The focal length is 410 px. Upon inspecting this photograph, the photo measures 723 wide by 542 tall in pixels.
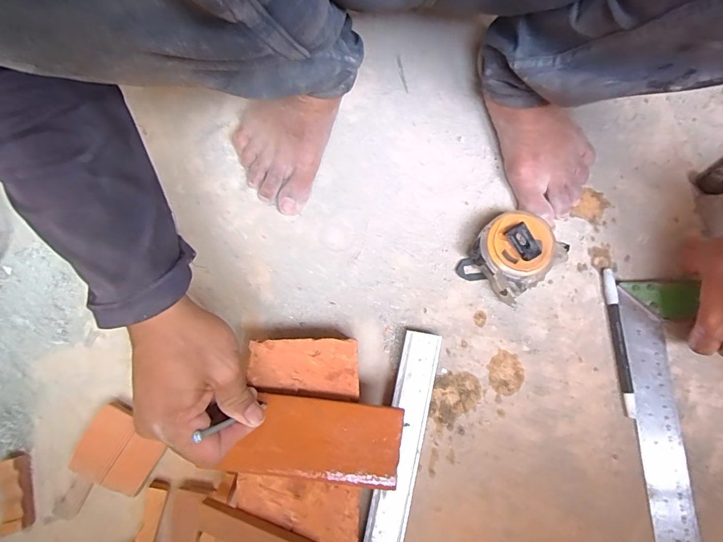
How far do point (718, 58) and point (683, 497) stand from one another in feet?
1.207

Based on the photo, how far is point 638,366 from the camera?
396 mm

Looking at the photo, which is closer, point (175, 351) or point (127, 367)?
point (175, 351)

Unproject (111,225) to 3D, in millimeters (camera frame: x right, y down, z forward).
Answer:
(-153, -28, 249)

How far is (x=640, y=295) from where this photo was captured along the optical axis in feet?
1.333

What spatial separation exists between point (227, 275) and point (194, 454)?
19.1 cm

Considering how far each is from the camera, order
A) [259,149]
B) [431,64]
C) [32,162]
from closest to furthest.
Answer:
[32,162] → [259,149] → [431,64]

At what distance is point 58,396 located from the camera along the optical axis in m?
0.387

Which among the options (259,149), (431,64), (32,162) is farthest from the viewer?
(431,64)

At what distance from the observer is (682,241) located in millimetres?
422

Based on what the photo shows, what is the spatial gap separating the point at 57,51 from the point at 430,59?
42.9cm

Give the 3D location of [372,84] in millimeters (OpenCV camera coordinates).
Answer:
(13, -213, 464)

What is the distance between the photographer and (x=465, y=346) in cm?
40.7

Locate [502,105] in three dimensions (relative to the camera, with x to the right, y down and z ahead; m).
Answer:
(0.144, -0.168, 0.414)

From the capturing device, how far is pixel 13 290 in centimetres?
40.6

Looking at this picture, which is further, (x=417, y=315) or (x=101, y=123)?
(x=417, y=315)

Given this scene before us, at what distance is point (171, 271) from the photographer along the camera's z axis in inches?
10.68

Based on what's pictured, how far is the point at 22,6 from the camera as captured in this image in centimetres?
10.5

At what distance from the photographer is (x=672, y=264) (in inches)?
16.39

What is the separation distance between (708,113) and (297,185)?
469mm

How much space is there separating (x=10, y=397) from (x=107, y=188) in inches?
11.06

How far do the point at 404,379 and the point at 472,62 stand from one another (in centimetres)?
36.6

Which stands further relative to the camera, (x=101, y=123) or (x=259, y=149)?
(x=259, y=149)
